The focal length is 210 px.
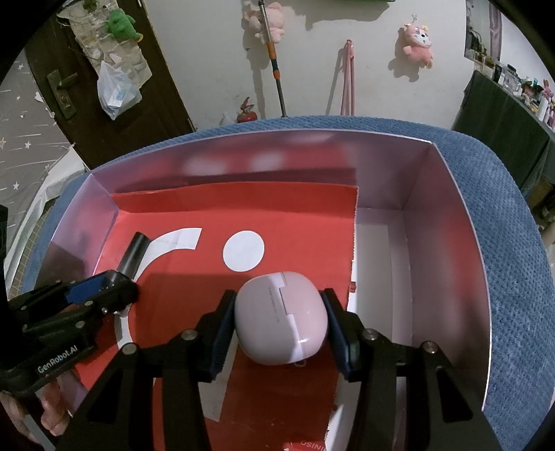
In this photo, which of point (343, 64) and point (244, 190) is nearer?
point (244, 190)

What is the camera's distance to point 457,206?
72 mm

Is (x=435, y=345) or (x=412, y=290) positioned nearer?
(x=435, y=345)

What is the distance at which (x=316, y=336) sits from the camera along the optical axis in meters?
0.085

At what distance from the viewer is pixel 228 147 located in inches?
5.10

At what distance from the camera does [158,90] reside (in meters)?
0.868

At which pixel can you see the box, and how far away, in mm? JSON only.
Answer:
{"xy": [451, 222], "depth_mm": 77}

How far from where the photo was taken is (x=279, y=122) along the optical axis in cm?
24.9

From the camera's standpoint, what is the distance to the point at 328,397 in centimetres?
9.5

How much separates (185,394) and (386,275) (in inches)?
5.17

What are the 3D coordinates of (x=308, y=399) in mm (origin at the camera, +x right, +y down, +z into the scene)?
(17, 91, 96)

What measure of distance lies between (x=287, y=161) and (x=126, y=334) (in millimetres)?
189

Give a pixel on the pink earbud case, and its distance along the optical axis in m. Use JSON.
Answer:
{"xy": [282, 317], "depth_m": 0.088}

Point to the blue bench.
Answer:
(513, 243)

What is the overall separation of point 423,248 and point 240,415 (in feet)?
0.496

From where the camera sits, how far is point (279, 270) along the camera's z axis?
0.140m

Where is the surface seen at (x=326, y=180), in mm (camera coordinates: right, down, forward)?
(33, -41, 138)

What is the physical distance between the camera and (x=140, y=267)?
0.543 ft

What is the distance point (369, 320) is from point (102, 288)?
203mm

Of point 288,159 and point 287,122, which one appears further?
point 287,122
